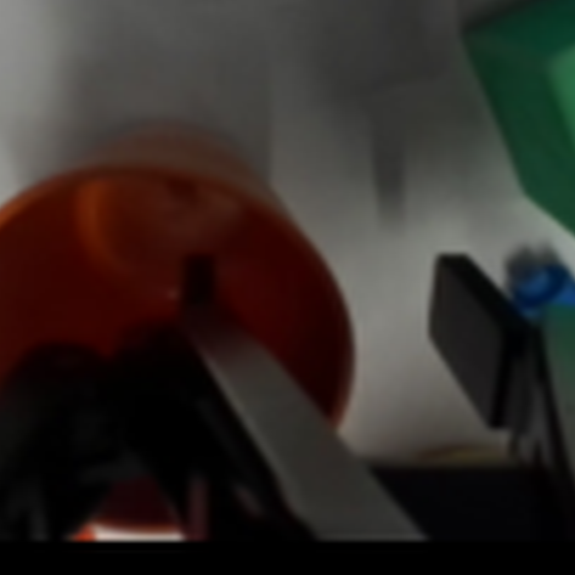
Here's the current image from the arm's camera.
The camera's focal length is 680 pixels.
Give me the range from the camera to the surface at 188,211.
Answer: 20.0 cm.
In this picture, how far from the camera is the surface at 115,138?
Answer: 19.0 cm.
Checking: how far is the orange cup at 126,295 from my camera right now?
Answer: 20.4 cm.
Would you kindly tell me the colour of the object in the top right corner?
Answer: The object in the top right corner is green.
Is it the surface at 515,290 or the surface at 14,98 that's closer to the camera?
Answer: The surface at 14,98.
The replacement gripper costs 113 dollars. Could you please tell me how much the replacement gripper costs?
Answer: The replacement gripper costs 113 dollars.
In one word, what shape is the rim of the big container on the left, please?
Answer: Round
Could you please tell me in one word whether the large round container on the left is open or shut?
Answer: Open
